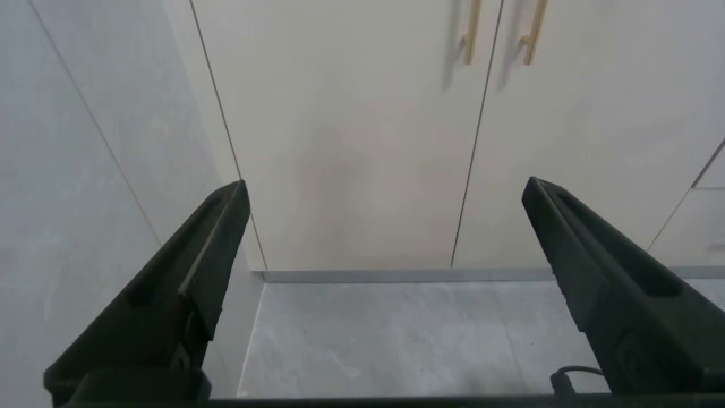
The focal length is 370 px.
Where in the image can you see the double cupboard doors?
(497, 125)

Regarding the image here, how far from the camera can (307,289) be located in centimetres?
92.6
